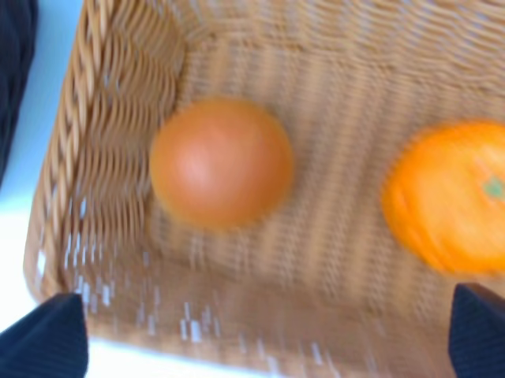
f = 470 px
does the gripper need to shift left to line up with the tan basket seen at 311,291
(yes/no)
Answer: no
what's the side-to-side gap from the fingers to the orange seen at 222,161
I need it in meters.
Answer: left: 0.017 m
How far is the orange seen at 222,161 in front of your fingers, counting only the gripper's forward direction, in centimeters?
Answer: 10.1 cm
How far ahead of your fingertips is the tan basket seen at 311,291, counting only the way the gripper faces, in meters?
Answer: 0.130 m
